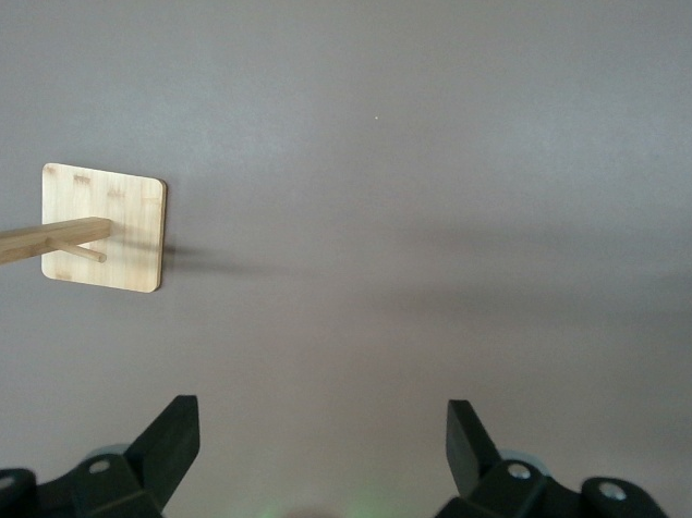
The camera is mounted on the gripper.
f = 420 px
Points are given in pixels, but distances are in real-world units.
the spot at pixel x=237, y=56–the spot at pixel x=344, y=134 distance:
171 mm
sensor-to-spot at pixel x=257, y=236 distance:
593 mm
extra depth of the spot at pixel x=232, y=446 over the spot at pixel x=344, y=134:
85 mm
